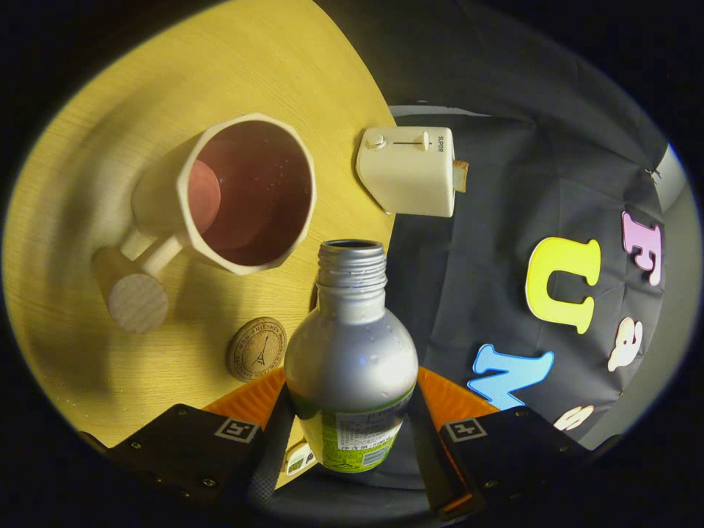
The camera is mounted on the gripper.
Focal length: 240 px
Report the depth value at the surface at x=402, y=284. A rough figure will do. 694 mm
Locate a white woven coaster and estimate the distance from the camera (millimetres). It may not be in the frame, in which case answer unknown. unknown
Does this frame include the green label? True or false? true
Is there a round cork coaster in this image? True or false? true
